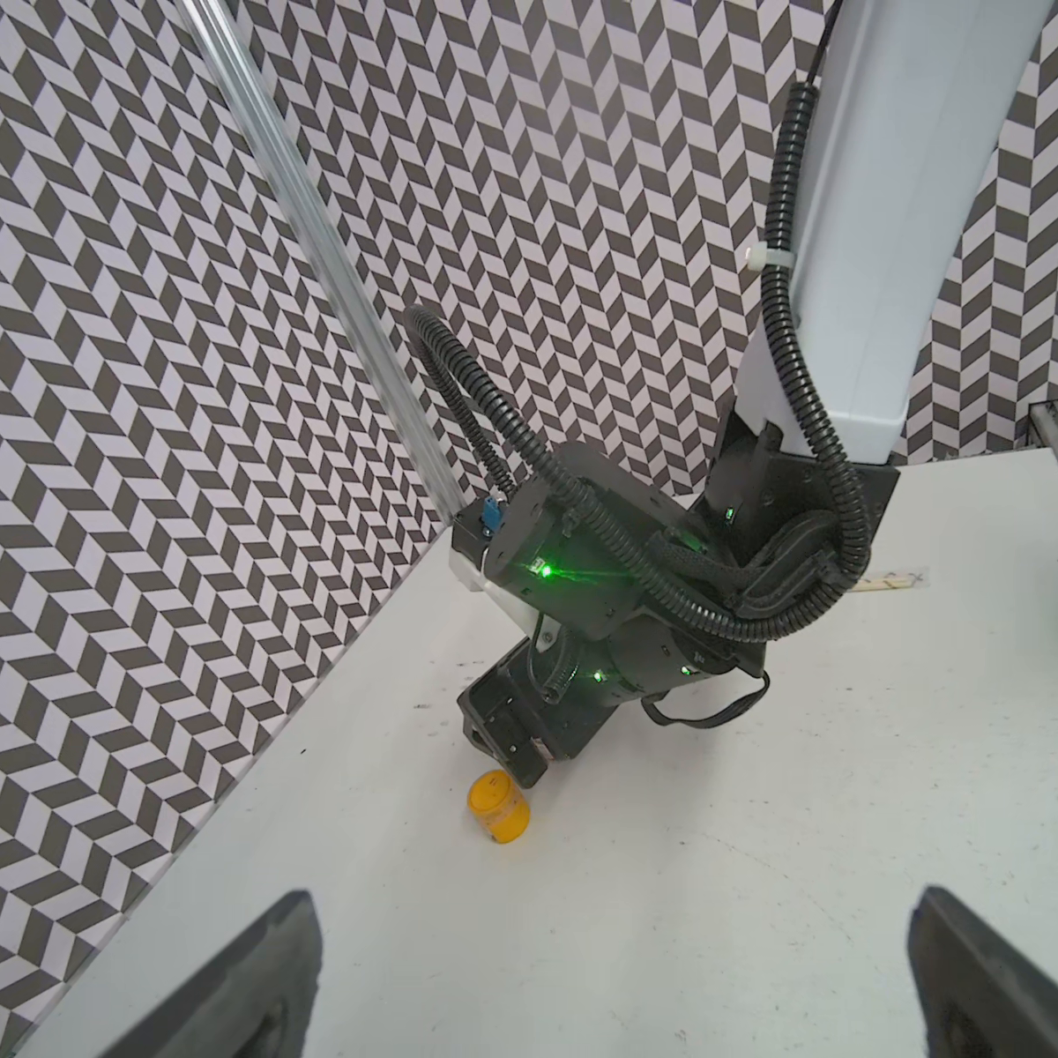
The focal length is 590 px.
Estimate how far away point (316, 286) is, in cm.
68.6
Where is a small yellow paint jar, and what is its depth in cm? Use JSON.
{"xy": [495, 799], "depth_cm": 38.7}
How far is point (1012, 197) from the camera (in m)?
0.487
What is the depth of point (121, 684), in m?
0.489
